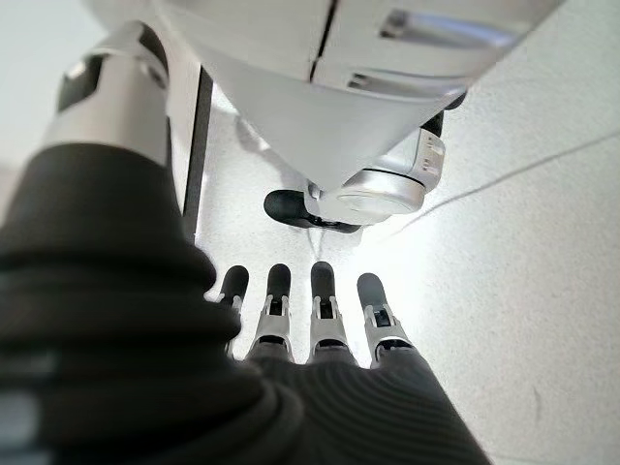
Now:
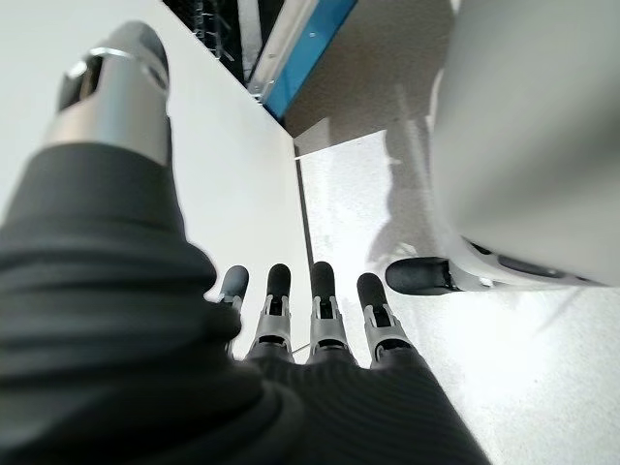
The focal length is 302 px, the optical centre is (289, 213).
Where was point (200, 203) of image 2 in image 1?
[21, 28]
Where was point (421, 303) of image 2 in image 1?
[289, 232]
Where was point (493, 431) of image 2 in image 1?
[305, 340]
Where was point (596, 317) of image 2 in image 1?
[413, 269]
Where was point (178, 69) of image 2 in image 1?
out of view
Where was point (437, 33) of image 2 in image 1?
out of view
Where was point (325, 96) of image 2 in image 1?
out of view
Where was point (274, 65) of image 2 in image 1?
out of view
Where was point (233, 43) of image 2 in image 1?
out of view
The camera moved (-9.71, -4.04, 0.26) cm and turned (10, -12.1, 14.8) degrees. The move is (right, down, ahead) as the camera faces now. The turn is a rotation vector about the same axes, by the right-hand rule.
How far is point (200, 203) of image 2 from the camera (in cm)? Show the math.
Same point in image 1: (21, 28)
Lens distortion: too large to triangulate
Estimated depth ≈ 33.3 cm
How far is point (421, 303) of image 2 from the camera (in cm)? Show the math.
Same point in image 1: (289, 232)
Lens distortion: small
Without the rotation = (289, 232) rotated by (-10, 12.1, -14.8) degrees = (366, 278)
Disparity in x = 366 - 421 = -55 px
Pixels from centre = 366 - 289 = 77 px
Depth = (focal length · move right - pixels from centre · move ahead) / disparity = (302 · (-9.71) - 77 · 0.26) / (-55) = (-2932.42 - 20.02) / (-55) = -2952.44 / (-55) = 53.7 cm
